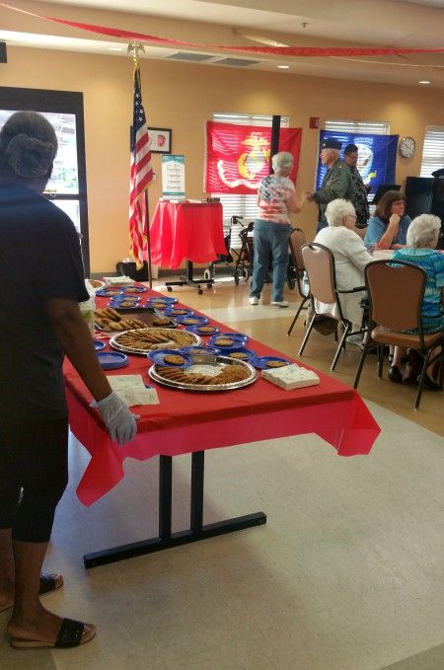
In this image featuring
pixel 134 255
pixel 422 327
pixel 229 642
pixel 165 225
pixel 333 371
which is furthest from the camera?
pixel 165 225

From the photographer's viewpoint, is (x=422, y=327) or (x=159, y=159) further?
(x=159, y=159)

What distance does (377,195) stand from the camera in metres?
8.40

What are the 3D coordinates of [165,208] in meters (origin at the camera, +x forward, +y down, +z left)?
(6.56, -1.44, 0.65)

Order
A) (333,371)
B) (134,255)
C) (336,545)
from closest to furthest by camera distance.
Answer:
1. (336,545)
2. (333,371)
3. (134,255)

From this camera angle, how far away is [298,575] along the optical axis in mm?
1986

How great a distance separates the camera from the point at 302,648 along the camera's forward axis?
167 cm

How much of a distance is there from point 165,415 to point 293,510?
1.06m

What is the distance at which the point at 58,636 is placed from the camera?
1.63m

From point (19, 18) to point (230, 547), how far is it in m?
5.43

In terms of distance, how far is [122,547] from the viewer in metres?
2.05

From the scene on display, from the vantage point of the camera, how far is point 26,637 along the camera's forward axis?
1614 mm

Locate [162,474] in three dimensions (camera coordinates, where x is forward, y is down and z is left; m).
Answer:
(2.05, 0.50, 0.21)

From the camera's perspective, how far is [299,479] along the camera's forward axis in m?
2.63

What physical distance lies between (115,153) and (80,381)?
5.88 meters

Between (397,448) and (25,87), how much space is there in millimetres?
5729

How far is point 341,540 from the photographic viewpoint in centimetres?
219

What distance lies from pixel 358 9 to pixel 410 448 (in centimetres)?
513

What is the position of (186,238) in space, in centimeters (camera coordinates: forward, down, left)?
(645, -109, 39)

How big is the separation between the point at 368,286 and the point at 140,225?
236 centimetres

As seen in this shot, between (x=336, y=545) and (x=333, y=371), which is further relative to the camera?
(x=333, y=371)

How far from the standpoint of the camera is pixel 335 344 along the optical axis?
4723 mm
